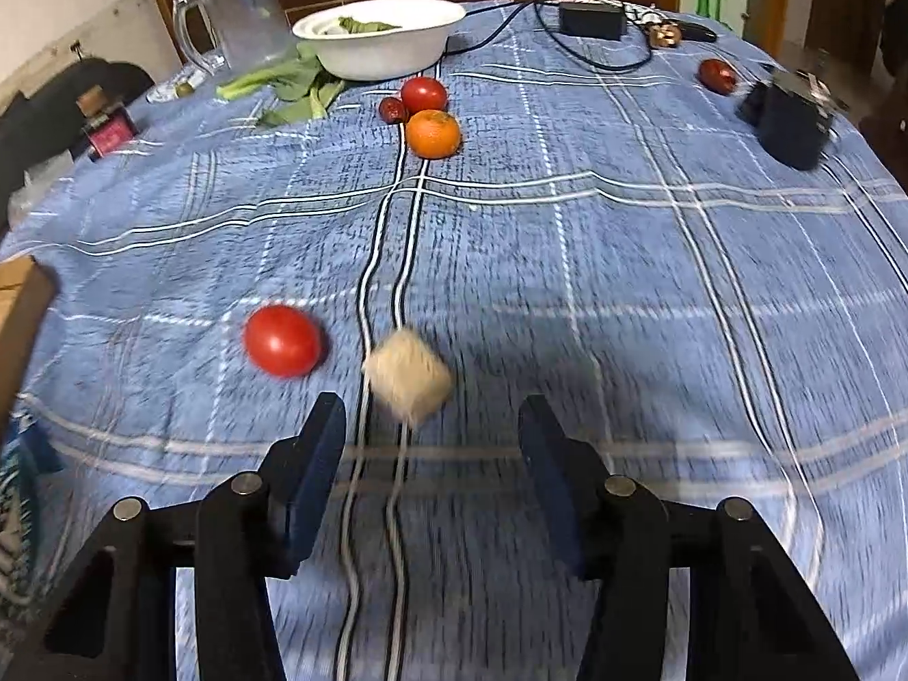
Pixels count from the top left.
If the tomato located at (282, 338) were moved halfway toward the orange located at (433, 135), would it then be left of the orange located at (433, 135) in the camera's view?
yes
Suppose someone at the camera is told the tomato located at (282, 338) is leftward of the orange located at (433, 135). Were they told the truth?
yes
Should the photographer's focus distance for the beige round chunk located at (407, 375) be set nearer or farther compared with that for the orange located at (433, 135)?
nearer
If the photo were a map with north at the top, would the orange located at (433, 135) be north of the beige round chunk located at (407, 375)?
yes
